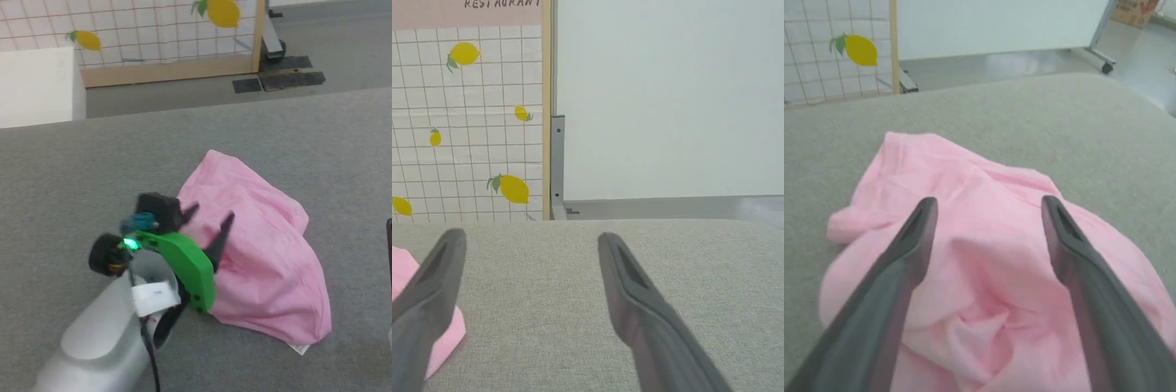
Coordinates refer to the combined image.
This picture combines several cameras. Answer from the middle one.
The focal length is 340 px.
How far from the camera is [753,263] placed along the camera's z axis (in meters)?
0.39

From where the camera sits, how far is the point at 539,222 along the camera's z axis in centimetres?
44.2

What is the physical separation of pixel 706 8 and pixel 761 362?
954mm

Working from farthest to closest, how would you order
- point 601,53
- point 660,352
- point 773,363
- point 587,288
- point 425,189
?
point 601,53 → point 425,189 → point 587,288 → point 773,363 → point 660,352

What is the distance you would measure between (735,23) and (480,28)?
68.4 centimetres

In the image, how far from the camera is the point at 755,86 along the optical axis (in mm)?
1080

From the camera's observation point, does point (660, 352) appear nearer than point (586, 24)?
Yes

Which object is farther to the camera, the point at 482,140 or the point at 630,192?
the point at 630,192

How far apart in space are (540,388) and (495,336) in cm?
5.6

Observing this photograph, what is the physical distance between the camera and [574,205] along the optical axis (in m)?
1.16

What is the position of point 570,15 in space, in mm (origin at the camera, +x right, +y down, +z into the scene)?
(-49, -475, 909)

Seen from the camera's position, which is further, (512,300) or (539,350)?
(512,300)

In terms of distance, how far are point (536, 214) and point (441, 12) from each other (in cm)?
55.9

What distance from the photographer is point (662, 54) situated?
99.7 cm

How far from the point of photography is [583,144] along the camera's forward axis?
1066mm

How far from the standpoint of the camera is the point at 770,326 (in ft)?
0.98

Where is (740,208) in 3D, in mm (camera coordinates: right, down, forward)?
(511, 46, 1269)

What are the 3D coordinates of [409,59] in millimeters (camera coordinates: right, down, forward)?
(-423, -332, 749)

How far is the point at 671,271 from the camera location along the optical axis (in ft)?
1.17

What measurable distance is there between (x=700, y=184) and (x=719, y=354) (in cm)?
97.4

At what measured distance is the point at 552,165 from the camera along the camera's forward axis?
3.418 feet

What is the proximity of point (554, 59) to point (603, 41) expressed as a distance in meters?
0.14

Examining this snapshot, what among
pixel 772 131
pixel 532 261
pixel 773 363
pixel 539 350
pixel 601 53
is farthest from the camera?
pixel 772 131
